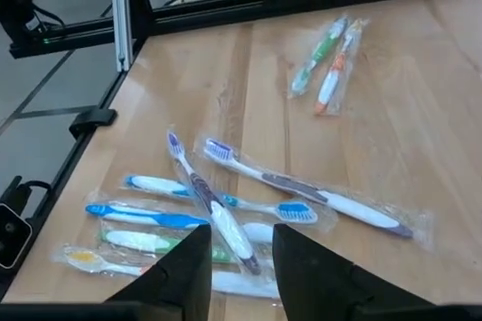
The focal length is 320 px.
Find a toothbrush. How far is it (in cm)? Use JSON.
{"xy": [218, 150], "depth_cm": 30.3}
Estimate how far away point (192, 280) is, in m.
0.067
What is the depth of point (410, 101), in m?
0.314
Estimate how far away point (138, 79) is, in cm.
46.0
